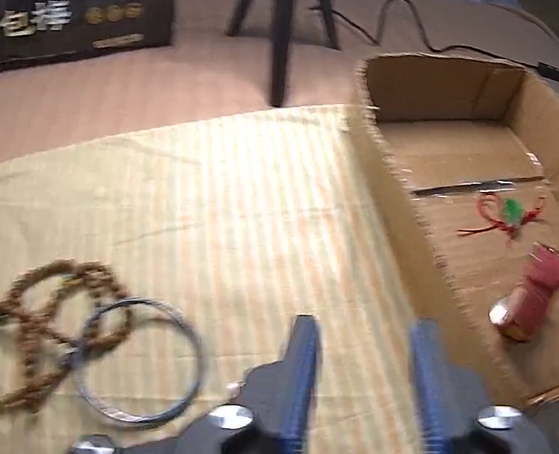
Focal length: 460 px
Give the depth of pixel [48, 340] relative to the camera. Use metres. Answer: Close to 0.233 meters.
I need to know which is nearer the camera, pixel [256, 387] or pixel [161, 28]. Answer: Should be pixel [256, 387].
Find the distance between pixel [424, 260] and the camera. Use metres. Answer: Around 0.226 meters.
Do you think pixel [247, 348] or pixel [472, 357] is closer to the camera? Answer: Pixel [472, 357] is closer.
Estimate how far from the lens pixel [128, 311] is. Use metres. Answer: About 0.248 meters.
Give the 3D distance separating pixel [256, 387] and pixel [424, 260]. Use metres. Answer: Around 0.158 meters.
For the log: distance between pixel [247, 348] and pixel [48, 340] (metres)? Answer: Roughly 0.117 meters.
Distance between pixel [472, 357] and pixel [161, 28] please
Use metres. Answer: Roughly 0.395 meters in a straight line.
